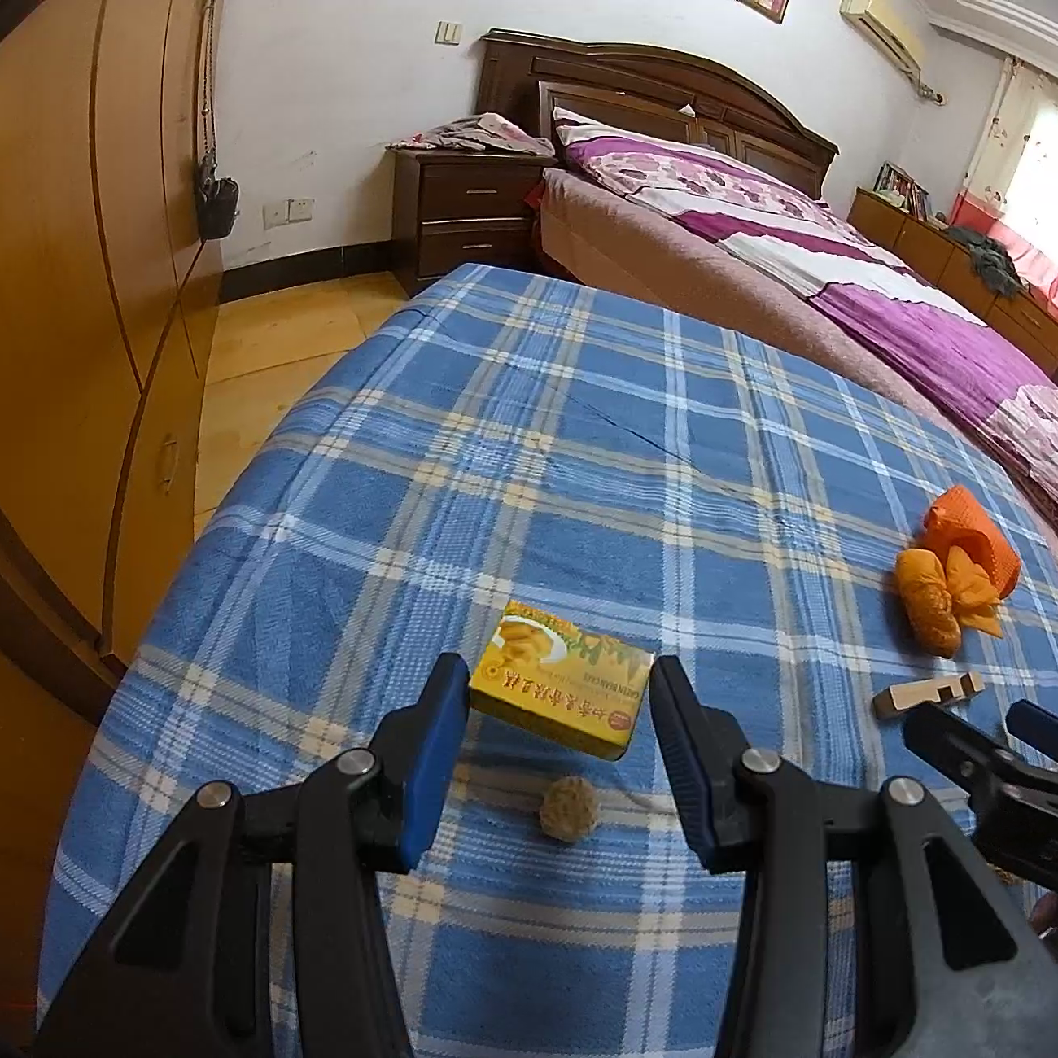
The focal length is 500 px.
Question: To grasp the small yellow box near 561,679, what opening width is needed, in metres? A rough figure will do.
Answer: 0.04 metres

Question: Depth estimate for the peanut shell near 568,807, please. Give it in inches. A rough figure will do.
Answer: 5 inches

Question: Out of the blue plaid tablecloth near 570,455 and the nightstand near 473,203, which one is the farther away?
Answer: The nightstand

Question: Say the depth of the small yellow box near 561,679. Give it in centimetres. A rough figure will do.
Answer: 11 centimetres

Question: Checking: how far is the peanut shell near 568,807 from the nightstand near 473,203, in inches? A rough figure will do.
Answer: 64 inches

